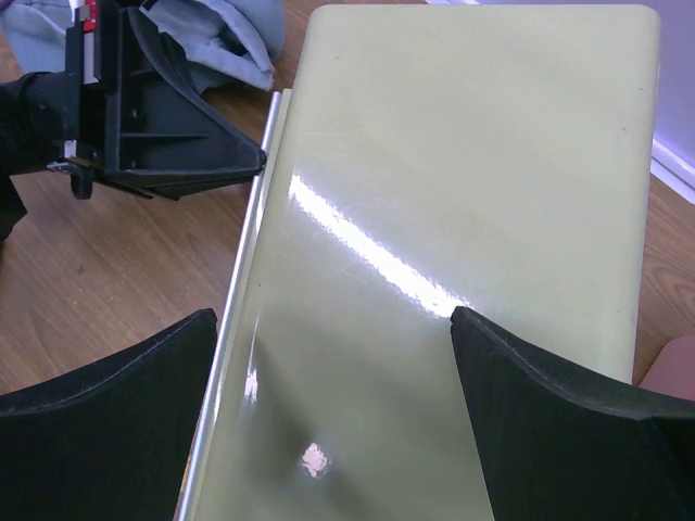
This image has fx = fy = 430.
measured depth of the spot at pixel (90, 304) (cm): 37.1
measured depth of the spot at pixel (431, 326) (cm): 15.2
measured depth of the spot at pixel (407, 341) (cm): 15.2
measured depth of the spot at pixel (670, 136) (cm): 33.3
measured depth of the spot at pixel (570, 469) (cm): 7.3
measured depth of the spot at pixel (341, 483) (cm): 15.1
